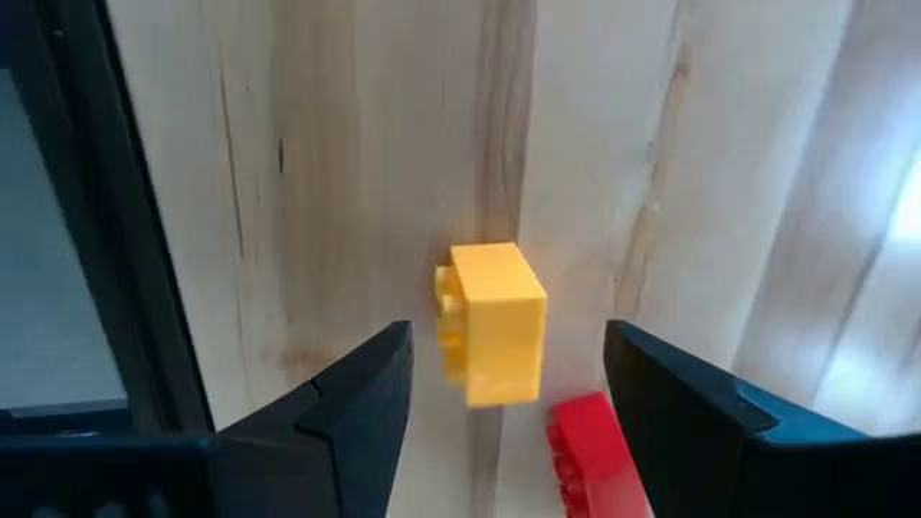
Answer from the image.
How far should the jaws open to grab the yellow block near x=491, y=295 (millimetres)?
That'd be about 27 mm.
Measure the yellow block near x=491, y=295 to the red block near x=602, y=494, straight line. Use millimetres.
About 84 mm.
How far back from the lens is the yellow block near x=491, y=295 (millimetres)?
Close to 111 mm.
